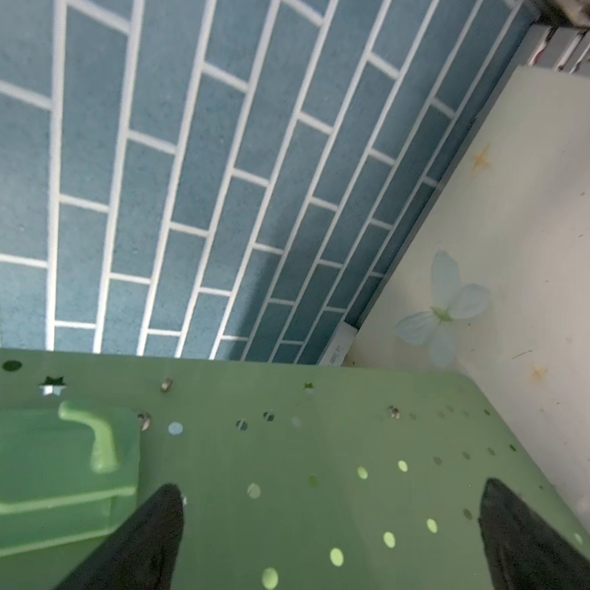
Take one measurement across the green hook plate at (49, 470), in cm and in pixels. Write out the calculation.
True size ≈ 4.8 cm
Edges: (19, 410), (45, 548)
Apparent size = √((45 - 19)² + (548 - 410)²) = 140 px
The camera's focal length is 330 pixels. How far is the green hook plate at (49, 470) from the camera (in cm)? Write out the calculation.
Depth = focal length × true size / apparent size = 330 × 4.8 / 140 = 11.3 cm
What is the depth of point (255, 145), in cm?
29.6
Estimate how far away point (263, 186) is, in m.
0.322
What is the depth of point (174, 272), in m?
0.341
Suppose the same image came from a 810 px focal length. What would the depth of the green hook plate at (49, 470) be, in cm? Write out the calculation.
Depth = focal length × true size / apparent size = 810 × 4.8 / 140 = 27.8 cm
